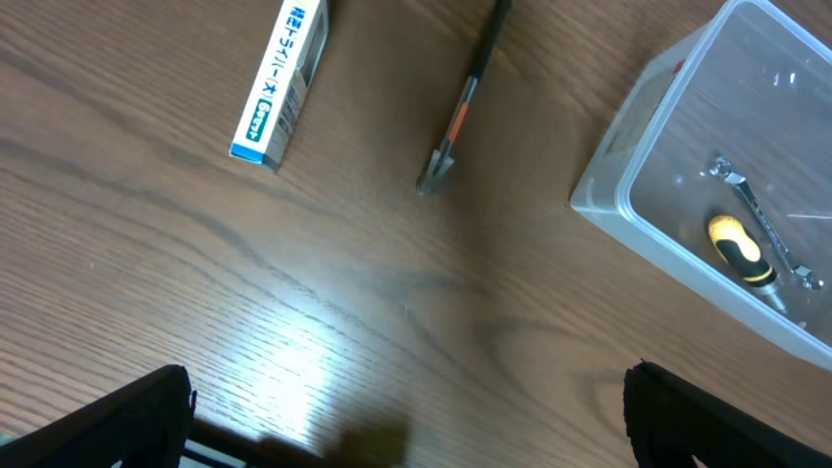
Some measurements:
**Judged from the camera's view, is the sentence 'the screwdriver at (735, 245) is not on the gripper's right' true or false?**
false

**Should an alarm that triggers when the screwdriver at (735, 245) is left of the gripper in the camera view stay silent?**
yes

